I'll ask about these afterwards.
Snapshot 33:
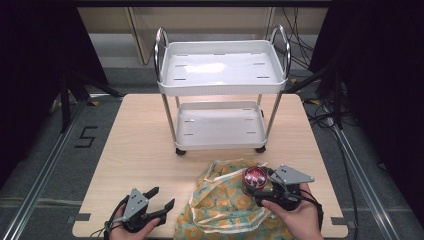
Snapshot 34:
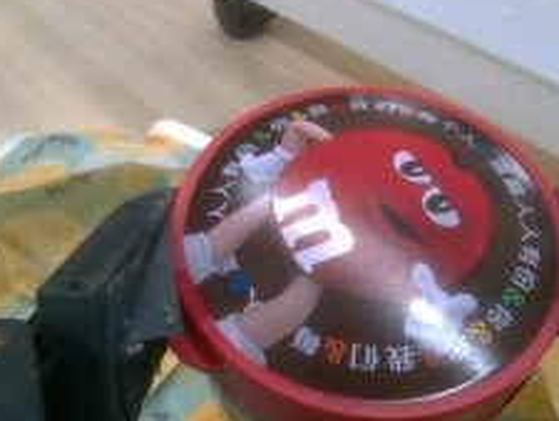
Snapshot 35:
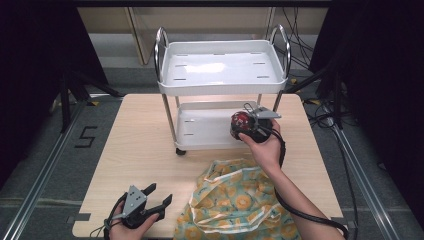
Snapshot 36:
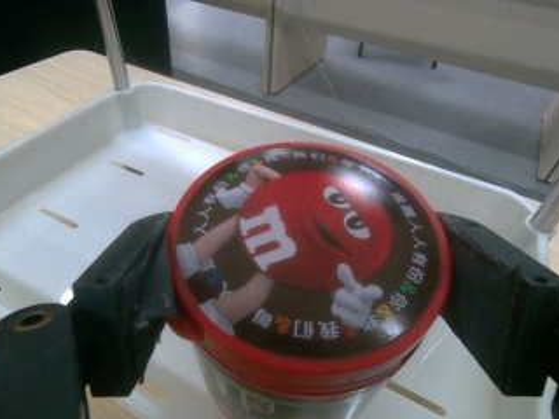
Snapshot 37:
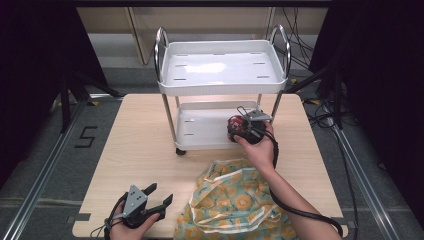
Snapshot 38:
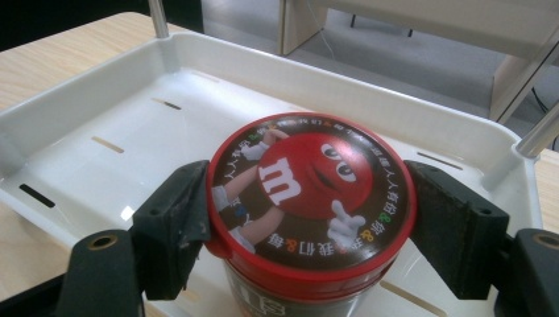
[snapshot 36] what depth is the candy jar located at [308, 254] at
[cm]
It's 8.1cm away.
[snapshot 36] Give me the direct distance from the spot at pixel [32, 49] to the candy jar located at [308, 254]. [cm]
132.8cm
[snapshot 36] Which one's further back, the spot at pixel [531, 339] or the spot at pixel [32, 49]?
The spot at pixel [32, 49] is farther.
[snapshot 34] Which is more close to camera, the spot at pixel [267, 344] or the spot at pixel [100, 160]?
The spot at pixel [267, 344] is closer to the camera.
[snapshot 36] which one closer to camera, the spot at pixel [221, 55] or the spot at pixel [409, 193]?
I'd say the spot at pixel [409, 193].
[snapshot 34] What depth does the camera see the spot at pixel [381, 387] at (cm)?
It's about 6.8cm away.
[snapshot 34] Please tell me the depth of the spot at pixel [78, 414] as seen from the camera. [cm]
Roughly 7.1cm from the viewpoint.
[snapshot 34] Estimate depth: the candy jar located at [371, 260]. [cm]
The camera is 7.8cm from the candy jar located at [371, 260].
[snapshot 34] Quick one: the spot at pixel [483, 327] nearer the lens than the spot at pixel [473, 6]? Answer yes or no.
yes
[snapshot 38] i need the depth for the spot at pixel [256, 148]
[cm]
It's roughly 9.4cm from the lens.
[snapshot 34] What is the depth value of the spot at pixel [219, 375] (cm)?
It's roughly 7.7cm from the lens.
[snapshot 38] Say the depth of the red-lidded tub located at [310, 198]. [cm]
Approximately 8.0cm.
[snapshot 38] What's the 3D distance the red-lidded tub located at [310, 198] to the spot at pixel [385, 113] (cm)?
Around 18.2cm, point to point.
